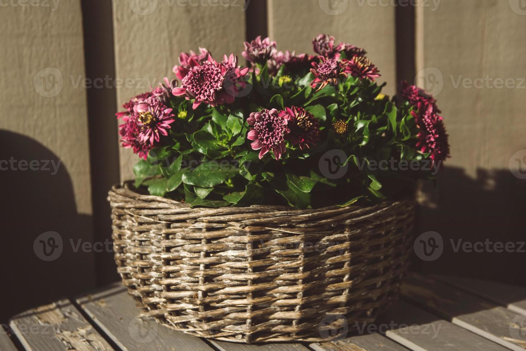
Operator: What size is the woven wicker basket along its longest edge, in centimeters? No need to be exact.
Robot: 28 centimeters
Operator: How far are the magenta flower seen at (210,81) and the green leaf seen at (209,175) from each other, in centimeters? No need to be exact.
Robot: 9 centimeters
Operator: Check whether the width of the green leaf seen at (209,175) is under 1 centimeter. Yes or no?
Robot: no
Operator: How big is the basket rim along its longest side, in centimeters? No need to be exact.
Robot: 31 centimeters
